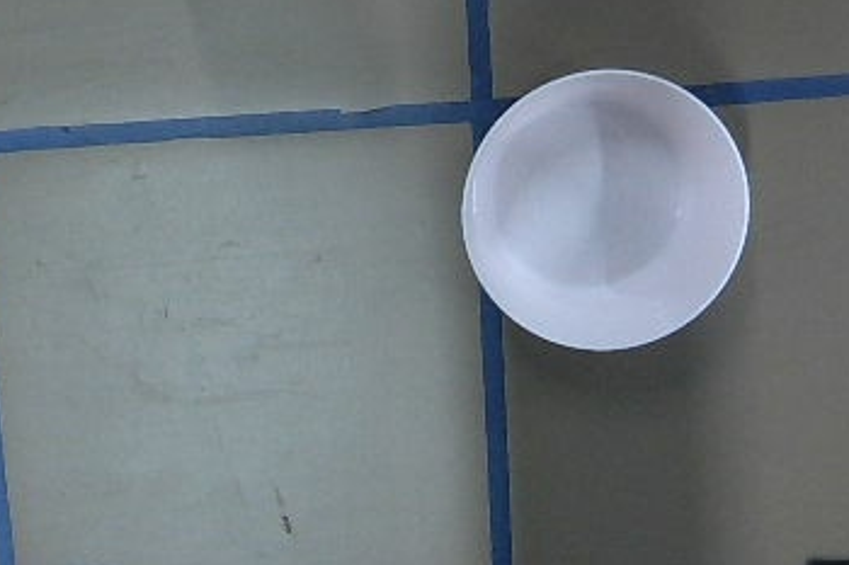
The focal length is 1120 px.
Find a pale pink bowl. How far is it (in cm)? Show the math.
Position in the image: (605, 207)
Endpoints: (462, 209), (750, 209)
Apparent size = 750 − 462 = 288 px
Actual size ≈ 11.8 cm
Distance = focal length × actual size ÷ apparent size = 1120 × 11.8 ÷ 288 = 45.9 cm
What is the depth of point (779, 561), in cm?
50.8
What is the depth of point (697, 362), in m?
0.500
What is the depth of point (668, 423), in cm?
50.2
